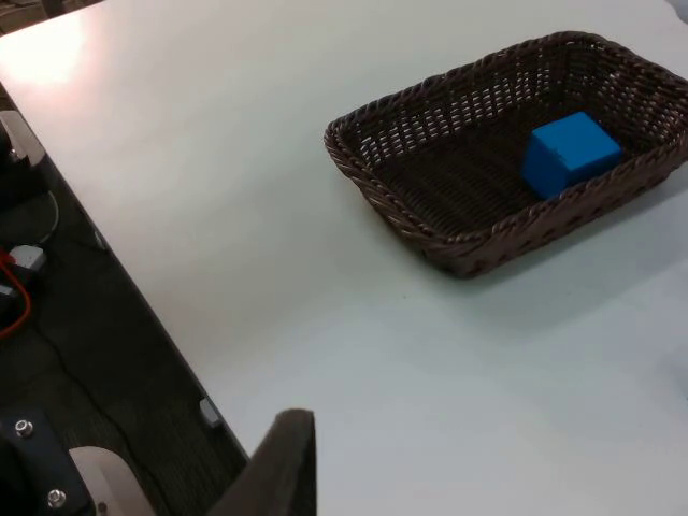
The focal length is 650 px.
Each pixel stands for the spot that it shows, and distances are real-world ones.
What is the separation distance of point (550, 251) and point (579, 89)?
0.200m

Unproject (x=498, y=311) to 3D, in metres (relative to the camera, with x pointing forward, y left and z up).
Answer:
(0.490, -0.116, -0.026)

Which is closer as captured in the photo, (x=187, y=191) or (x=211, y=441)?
(x=187, y=191)

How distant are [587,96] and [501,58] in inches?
3.85

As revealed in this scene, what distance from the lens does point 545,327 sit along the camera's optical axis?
18.84 inches

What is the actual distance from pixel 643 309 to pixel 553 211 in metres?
0.103

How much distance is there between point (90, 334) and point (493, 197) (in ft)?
3.980

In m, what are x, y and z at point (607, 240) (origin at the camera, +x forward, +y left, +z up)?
(0.533, -0.214, 0.029)

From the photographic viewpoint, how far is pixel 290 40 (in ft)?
2.530

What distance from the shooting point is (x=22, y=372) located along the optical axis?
1464mm

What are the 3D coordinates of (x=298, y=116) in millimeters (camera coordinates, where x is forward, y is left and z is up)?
(670, 45, 164)

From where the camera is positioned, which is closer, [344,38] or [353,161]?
[353,161]

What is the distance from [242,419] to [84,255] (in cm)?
139.8

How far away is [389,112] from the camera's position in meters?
0.568

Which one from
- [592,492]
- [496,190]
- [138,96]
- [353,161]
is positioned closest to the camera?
[592,492]

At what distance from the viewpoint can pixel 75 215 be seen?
1.794 metres

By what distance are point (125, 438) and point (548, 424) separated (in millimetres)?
1104

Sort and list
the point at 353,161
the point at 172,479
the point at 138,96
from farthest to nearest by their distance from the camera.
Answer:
the point at 172,479 > the point at 138,96 > the point at 353,161

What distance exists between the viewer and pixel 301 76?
718 millimetres

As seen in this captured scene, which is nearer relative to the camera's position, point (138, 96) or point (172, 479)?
point (138, 96)

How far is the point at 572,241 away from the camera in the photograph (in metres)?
0.534

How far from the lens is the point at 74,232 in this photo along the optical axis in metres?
1.751

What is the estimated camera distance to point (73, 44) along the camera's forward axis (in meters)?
0.789
